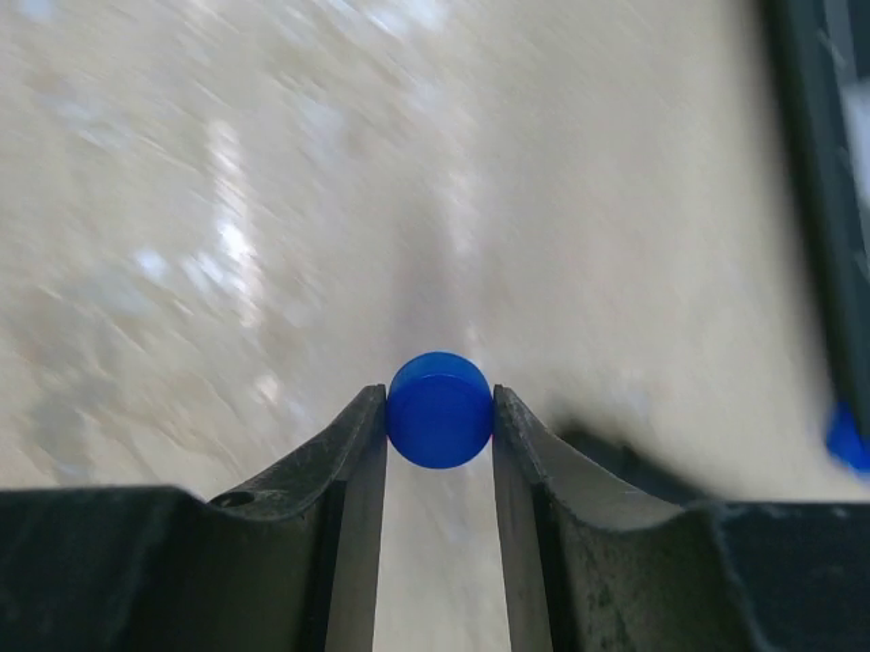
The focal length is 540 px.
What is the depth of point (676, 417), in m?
0.209
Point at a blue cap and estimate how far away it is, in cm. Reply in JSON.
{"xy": [439, 404], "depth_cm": 13.9}
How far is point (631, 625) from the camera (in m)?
0.050
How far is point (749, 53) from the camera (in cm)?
17.1
